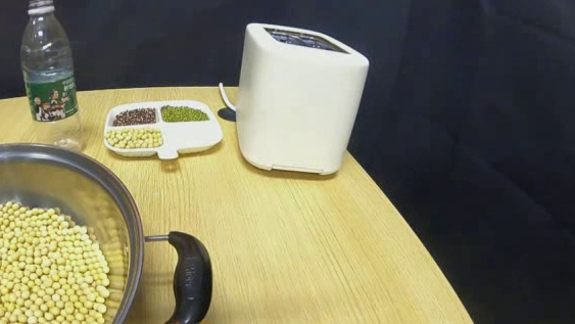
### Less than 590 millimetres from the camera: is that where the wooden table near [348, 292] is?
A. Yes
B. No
A

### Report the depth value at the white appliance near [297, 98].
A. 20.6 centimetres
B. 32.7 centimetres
B

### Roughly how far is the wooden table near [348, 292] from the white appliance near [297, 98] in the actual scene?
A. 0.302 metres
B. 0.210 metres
B

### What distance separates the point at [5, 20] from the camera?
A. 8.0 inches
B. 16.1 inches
B

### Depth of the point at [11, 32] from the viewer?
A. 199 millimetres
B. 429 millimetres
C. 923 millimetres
B

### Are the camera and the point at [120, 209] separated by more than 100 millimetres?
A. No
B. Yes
B

